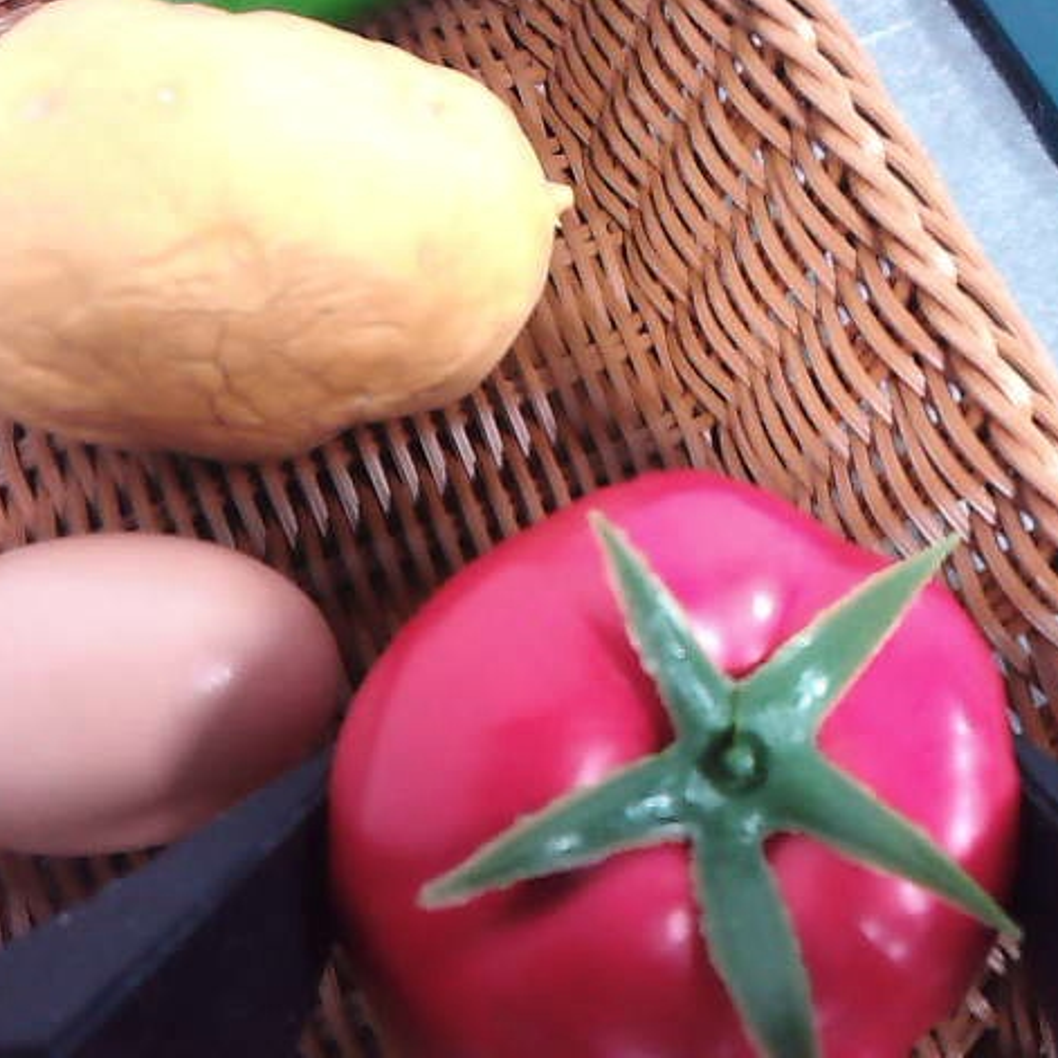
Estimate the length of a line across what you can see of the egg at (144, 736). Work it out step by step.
Real span: about 4.3 cm
Opposite edges: (144, 535), (144, 847)
Span in the image = 847 - 535 = 312 px
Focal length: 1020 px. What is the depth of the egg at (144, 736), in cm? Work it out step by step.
Distance from the camera = focal length * real span / span in the image = 1020 * 4.3 / 312 = 14.1 cm
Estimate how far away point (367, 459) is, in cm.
18.1
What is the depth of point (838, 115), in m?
0.149
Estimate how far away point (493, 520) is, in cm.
18.4
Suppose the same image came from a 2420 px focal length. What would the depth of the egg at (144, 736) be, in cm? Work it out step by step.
Distance from the camera = focal length * real span / span in the image = 2420 * 4.3 / 312 = 33.4 cm
